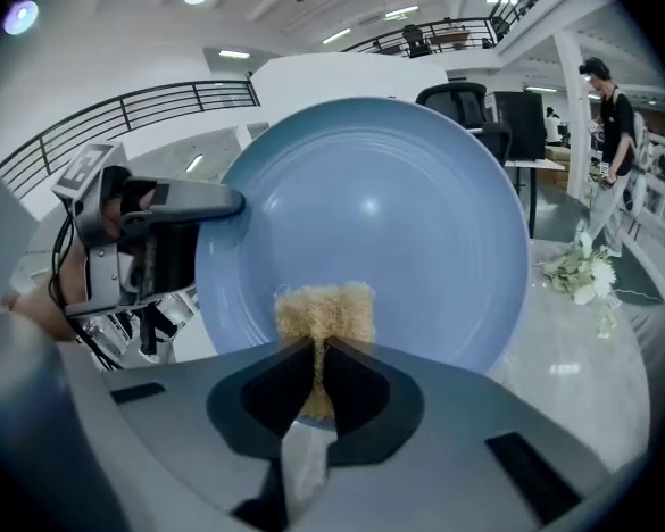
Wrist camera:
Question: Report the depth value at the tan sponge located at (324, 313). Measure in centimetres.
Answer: About 11 cm.

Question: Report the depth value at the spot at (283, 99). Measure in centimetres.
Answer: About 243 cm.

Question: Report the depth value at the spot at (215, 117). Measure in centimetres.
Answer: About 210 cm.

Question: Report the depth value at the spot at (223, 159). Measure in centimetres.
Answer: About 384 cm.

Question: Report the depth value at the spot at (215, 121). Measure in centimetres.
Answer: About 213 cm.

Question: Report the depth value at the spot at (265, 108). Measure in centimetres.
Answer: About 265 cm.

